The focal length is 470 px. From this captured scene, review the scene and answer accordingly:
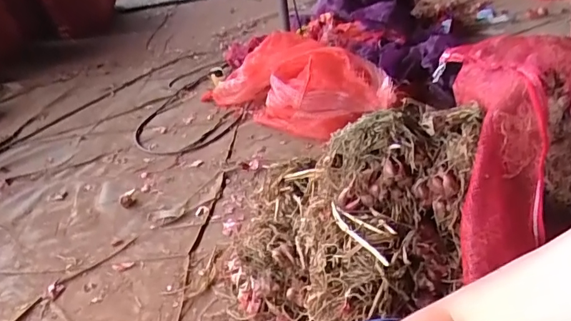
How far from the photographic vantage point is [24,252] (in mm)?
1234

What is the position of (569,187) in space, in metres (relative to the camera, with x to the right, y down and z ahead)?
(0.558, 0.053, 0.933)

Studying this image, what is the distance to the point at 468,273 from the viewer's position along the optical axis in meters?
0.792

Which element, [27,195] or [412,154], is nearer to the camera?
[412,154]

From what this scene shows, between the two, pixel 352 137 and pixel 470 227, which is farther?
pixel 352 137

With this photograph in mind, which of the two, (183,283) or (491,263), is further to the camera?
(183,283)

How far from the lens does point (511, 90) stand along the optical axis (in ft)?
3.024

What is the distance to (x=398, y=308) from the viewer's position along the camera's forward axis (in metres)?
0.813

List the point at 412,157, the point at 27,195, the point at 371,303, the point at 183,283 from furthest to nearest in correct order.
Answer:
1. the point at 27,195
2. the point at 183,283
3. the point at 412,157
4. the point at 371,303

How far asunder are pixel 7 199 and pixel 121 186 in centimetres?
36.3

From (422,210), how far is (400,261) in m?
0.120

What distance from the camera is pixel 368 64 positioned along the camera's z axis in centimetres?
163.0

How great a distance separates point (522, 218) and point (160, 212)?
90.5 cm

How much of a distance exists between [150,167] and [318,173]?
2.295 feet

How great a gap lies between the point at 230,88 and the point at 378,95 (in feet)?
2.013

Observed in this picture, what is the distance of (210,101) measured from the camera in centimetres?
188.2

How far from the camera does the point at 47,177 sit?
154.4cm

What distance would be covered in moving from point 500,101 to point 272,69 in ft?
3.313

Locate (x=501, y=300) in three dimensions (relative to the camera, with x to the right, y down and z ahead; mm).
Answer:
(136, 88, 299)

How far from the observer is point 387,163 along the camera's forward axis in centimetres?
90.3

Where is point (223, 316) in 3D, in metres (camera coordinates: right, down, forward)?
(-0.129, 0.323, 0.983)

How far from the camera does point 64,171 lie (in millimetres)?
1551

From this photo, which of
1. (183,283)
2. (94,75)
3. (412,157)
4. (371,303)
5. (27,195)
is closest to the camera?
(371,303)
